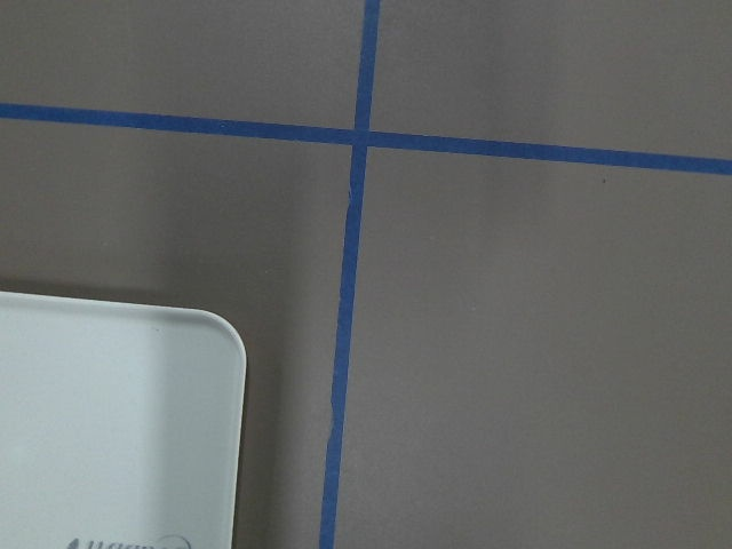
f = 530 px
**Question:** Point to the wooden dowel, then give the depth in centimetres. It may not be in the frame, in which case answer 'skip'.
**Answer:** skip

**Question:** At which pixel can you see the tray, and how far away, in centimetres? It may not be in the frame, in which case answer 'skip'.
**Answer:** (114,435), 36.0 cm

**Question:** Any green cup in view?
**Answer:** no

